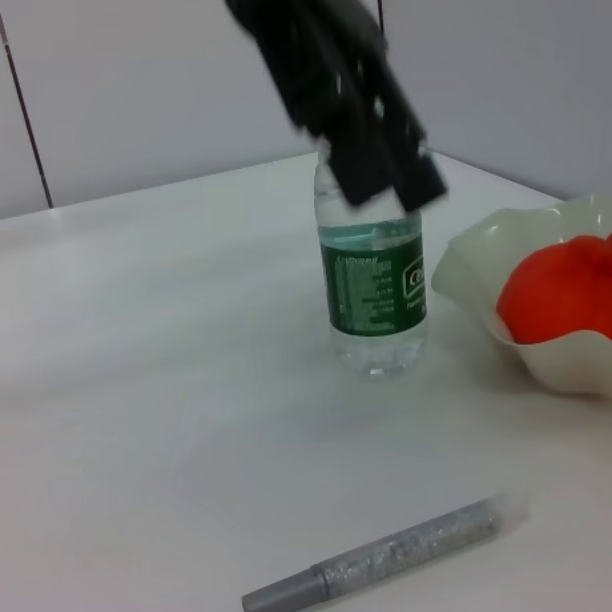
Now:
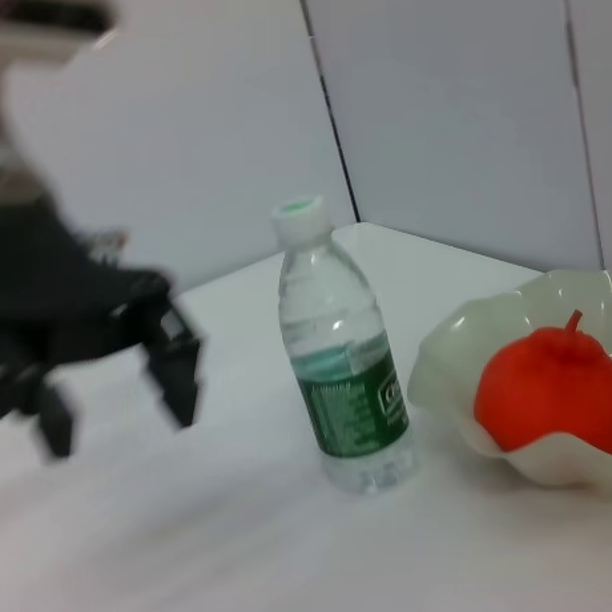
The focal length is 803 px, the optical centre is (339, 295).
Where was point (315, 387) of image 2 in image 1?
[340, 258]
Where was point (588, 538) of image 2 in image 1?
[595, 444]
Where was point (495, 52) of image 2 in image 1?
out of view
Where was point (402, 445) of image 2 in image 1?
[416, 333]
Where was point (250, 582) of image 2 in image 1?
[245, 437]
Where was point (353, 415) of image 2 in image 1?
[374, 292]
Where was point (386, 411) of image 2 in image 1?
[408, 294]
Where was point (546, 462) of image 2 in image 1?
[566, 362]
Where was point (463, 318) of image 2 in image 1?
[496, 226]
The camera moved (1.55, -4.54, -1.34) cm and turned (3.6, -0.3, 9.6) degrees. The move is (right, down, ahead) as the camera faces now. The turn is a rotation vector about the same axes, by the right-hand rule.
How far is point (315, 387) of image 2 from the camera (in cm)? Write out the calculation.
In image 1: (340, 258)
Lens distortion: small
Without the rotation = (340, 258) rotated by (-3.6, 0.3, -9.6) degrees = (342, 308)
Parallax in y = 308 - 387 = -79 px
Pixels from centre = 308 - 295 = 13 px
Depth = (focal length * move down - pixels from centre * move ahead) / parallax = (803 * (-4.54) - 13 * (-1.34)) / (-79) = (-3645.62 - (-17.42)) / (-79) = -3628.2 / (-79) = 45.9 cm
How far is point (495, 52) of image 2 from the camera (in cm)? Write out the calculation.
In image 1: out of view, so can't triangulate
Depth by eye: about 67.2 cm
